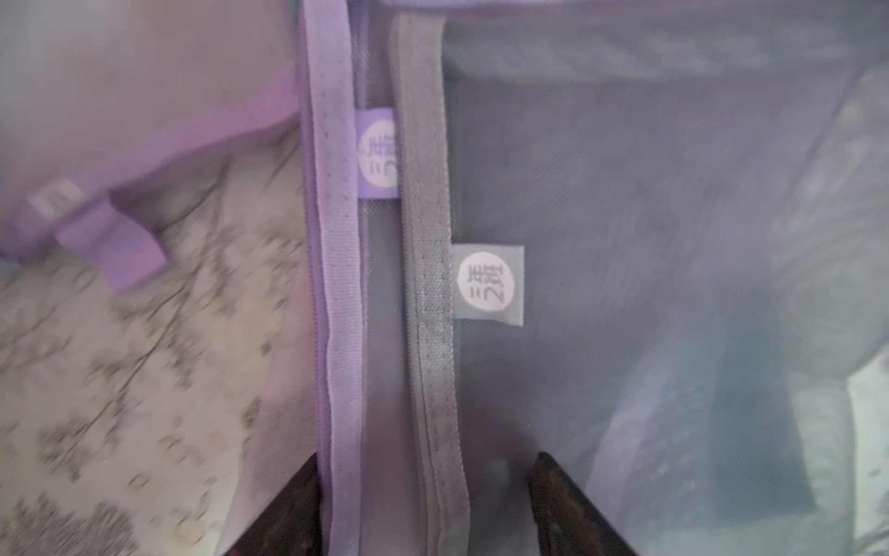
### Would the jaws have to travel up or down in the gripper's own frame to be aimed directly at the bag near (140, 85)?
Up

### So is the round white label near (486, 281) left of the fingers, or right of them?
Right

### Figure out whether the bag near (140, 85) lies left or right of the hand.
Left

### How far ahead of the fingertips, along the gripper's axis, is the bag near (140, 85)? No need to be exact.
4 cm

